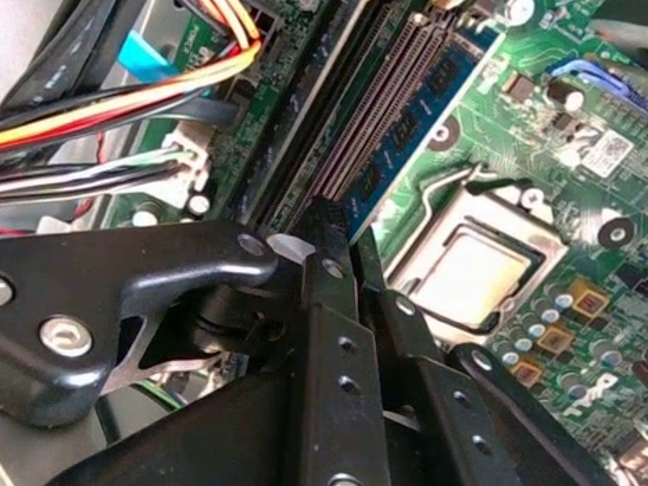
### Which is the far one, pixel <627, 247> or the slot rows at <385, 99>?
pixel <627, 247>

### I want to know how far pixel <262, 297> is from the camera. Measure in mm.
115 mm

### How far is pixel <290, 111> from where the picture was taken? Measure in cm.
15.1 cm

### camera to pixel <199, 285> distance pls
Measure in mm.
107 mm

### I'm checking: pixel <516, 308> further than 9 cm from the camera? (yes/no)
yes

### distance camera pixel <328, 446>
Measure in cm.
7.2 cm

